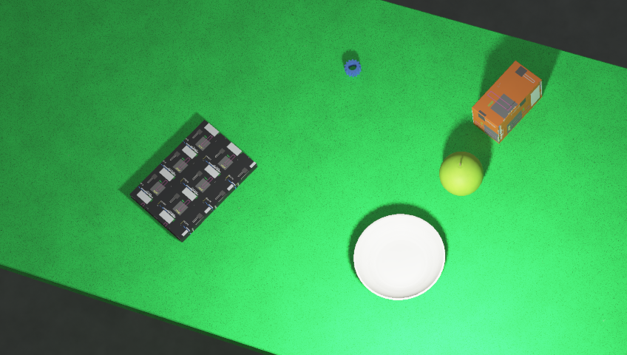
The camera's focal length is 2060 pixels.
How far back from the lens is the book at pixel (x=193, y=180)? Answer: The camera is 3.8 m from the book at pixel (x=193, y=180).
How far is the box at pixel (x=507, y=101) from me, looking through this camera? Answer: About 3.7 m.
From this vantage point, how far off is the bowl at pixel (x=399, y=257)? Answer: The depth is 3.7 m.
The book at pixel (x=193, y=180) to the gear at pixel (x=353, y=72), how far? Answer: Roughly 0.4 m.
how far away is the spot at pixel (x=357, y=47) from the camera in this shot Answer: That's 3.9 m.
